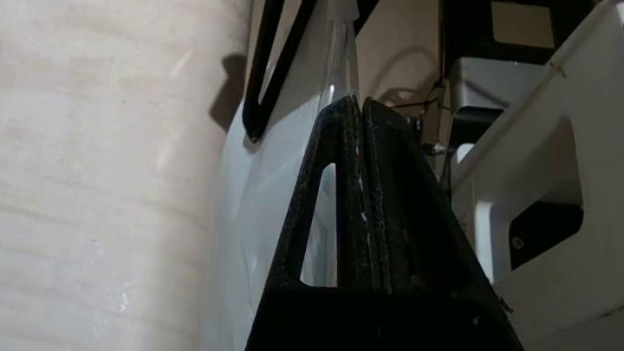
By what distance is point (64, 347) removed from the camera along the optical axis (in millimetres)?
243

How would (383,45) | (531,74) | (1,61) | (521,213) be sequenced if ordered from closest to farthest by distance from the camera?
1. (1,61)
2. (521,213)
3. (531,74)
4. (383,45)

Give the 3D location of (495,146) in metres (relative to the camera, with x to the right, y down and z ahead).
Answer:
(0.126, -0.020, 0.385)

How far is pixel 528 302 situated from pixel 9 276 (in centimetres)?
26.2

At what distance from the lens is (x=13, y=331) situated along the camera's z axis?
0.795ft

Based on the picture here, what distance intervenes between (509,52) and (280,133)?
0.390m

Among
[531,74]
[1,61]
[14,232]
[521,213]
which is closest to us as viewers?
[14,232]

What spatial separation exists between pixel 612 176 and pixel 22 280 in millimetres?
260

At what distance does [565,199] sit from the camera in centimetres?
47.0

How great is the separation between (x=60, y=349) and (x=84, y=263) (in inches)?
1.45

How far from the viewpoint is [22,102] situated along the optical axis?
0.281 meters

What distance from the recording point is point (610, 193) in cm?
24.1

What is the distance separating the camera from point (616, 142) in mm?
239

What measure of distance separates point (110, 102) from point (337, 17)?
17.8 cm

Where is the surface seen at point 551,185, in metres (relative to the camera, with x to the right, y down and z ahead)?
(0.157, 0.006, 0.368)

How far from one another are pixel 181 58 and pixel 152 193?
7.9 cm

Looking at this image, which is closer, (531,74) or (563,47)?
(563,47)

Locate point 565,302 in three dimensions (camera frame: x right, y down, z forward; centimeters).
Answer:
(12.1, 6.0, 27.3)

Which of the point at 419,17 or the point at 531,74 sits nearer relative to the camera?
the point at 531,74

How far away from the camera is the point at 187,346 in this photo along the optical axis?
0.258 m

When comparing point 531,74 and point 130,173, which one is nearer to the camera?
point 130,173

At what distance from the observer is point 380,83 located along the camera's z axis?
119.6 centimetres

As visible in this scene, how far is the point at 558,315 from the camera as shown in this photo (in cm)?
28.0
